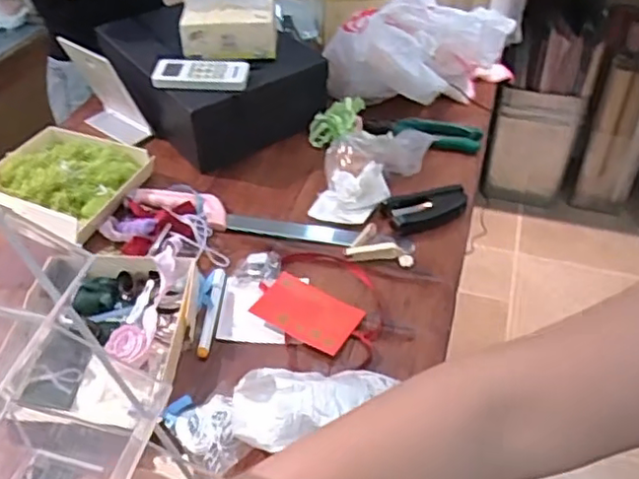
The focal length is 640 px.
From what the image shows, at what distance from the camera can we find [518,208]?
83.43 inches

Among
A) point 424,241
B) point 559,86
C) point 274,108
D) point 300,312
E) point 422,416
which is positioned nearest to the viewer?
point 422,416

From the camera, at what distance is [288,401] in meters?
0.629

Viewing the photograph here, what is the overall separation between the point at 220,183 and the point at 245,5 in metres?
0.288

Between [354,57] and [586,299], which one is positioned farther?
[586,299]

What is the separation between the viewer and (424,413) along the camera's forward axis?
40.7cm

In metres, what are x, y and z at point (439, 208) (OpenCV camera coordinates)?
(0.160, -0.042, 0.861)

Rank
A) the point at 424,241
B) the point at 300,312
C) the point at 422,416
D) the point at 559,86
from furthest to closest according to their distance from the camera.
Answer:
the point at 559,86 > the point at 424,241 > the point at 300,312 > the point at 422,416

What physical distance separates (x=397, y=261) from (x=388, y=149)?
0.190 metres

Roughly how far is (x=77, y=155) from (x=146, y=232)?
0.643ft

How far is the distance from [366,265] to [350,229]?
6.3cm

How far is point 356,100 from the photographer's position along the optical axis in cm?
99.3

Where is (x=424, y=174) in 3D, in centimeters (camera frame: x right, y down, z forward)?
(15.4, -9.6, 94.3)

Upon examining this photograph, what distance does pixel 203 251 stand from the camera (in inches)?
32.11

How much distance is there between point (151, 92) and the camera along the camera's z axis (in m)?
0.970

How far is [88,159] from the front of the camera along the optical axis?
91.2 cm

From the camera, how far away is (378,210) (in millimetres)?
873

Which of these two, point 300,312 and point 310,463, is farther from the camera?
point 300,312

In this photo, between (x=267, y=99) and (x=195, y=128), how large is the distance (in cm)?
11.6

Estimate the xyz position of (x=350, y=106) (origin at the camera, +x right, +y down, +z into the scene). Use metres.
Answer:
(0.049, -0.209, 0.996)

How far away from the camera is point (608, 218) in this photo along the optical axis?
2.135 metres

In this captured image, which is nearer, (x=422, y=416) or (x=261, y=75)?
(x=422, y=416)

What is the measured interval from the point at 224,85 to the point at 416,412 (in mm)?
629
